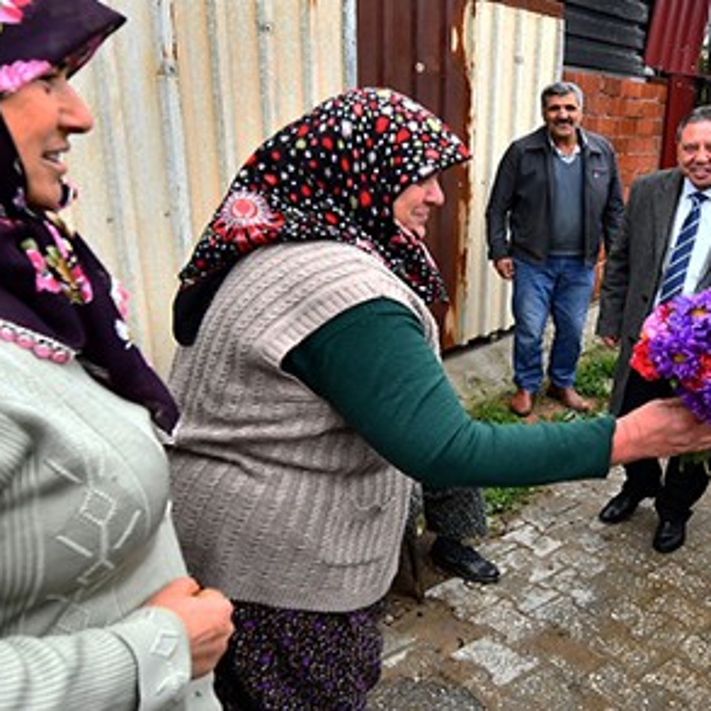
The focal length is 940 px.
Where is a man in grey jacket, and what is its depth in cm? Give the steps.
Position in the image: (552, 239)
Endpoints: (530, 413), (564, 83)
Apparent size = sqrt((564 - 530)**2 + (413 - 83)**2) = 332 px
Actual size ~ 168.0 cm
Depth = focal length * actual size / apparent size = 940 * 168.0 / 332 = 475.7 cm
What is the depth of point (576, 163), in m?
4.74
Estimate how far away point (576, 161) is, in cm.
474.2
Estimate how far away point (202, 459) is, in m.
1.76
